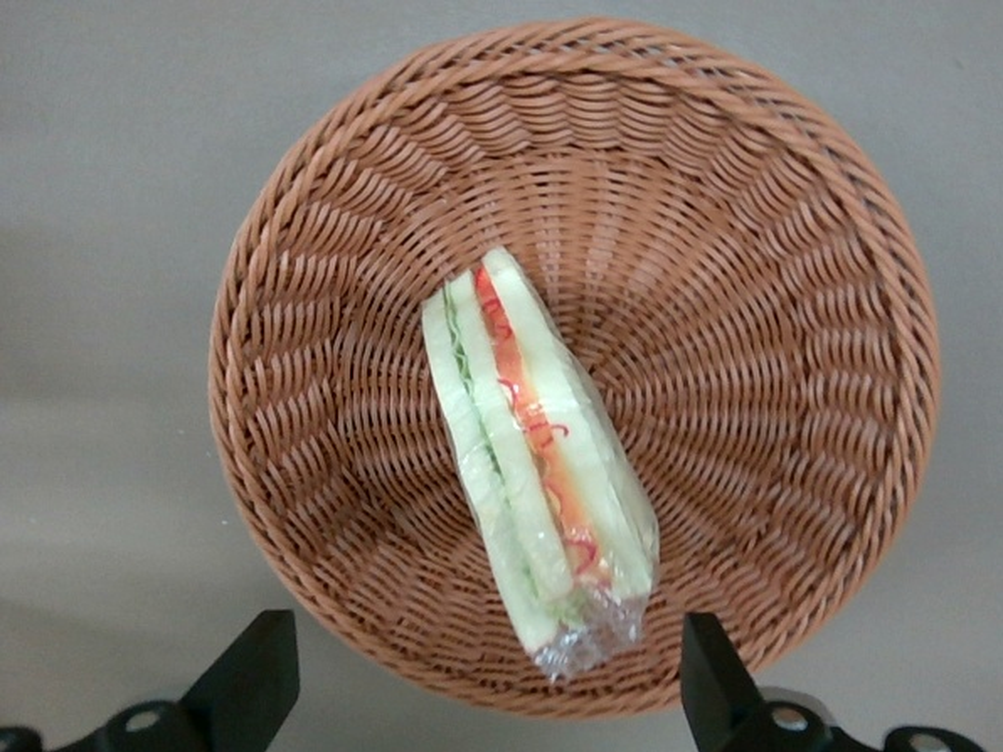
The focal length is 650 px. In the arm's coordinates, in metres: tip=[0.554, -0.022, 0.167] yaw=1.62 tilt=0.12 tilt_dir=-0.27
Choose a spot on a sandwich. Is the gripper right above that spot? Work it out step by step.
Sandwich: pixel (535, 465)
Going straight down, the gripper lands at: (511, 523)
Offset right in the image: about 0.008 m
Offset up in the image: about 0.016 m
Image right, in the arm's axes = (cos(yaw), sin(yaw)) = (cos(1.62), sin(1.62)) = (-0.049, 0.999)
Image up, in the arm's axes = (-sin(yaw), cos(yaw)) = (-0.999, -0.049)
Move = offset right * image right + offset up * image up = 0.008 * (-0.049, 0.999) + 0.016 * (-0.999, -0.049) = (-0.016, 0.007) m
Target = tip + move = (0.554, -0.022) + (-0.016, 0.007) = (0.538, -0.015) m
Length of the move = sqrt((-0.016)^2 + 0.007^2) = 0.017 m
Lined up (within 0.02 m)? 0.017 < 0.02, so yes
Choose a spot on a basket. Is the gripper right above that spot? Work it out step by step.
Basket: pixel (759, 335)
Going straight down, the gripper lands at: (511, 523)
Offset right in the image: about 0.105 m
Offset up in the image: about 0.047 m
Image right, in the arm's axes = (cos(yaw), sin(yaw)) = (cos(1.62), sin(1.62)) = (-0.049, 0.999)
Image up, in the arm's axes = (-sin(yaw), cos(yaw)) = (-0.999, -0.049)
Move = offset right * image right + offset up * image up = 0.105 * (-0.049, 0.999) + 0.047 * (-0.999, -0.049) = (-0.052, 0.103) m
Target = tip + move = (0.554, -0.022) + (-0.052, 0.103) = (0.502, 0.081) m
Length of the move = sqrt((-0.052)^2 + 0.103^2) = 0.115 m
Lined up (within 0.02 m)? 0.115 >= 0.02, so no
